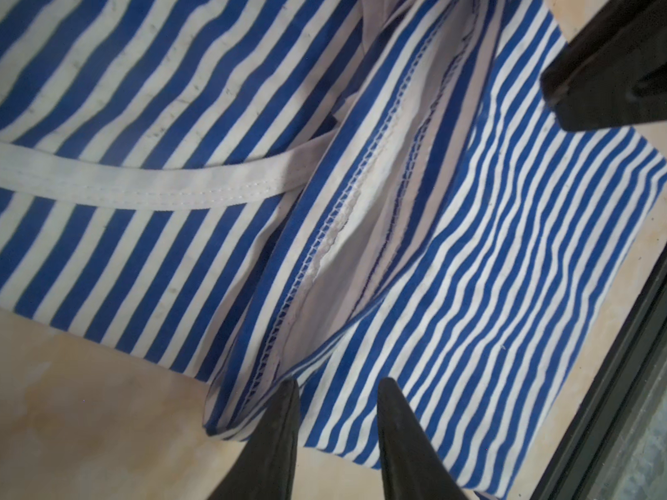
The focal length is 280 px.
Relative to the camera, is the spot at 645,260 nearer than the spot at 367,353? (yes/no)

No.

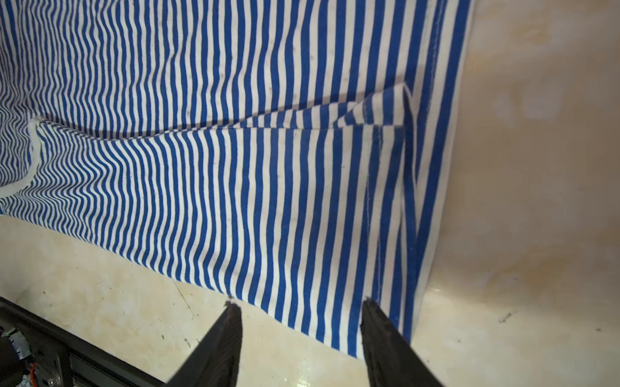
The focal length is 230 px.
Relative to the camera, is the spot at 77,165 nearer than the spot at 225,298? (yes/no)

No.

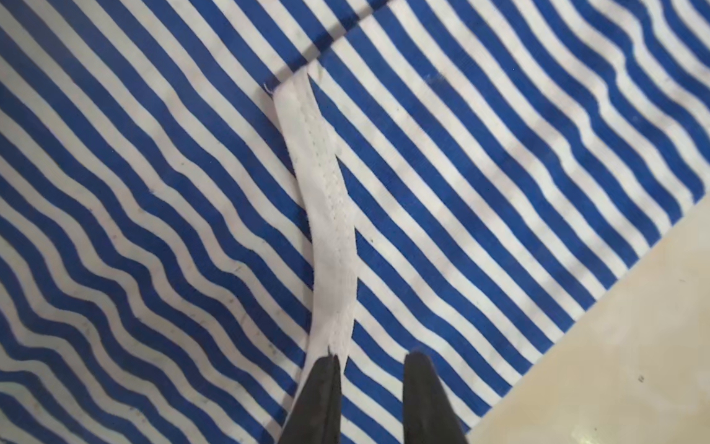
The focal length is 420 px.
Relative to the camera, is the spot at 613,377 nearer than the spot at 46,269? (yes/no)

No.

